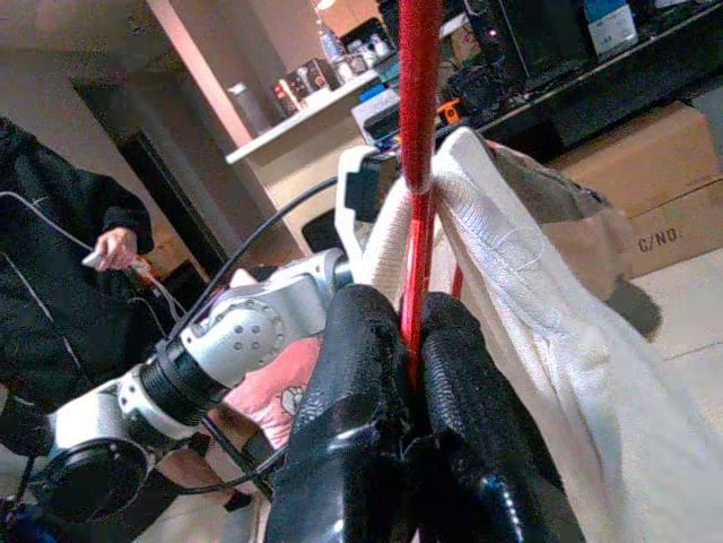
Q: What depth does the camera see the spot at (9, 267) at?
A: Depth: 98.6 centimetres.
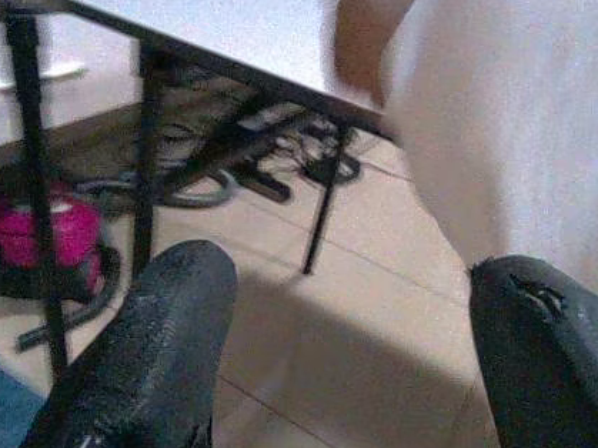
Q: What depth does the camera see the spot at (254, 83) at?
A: Depth: 51.0 centimetres.
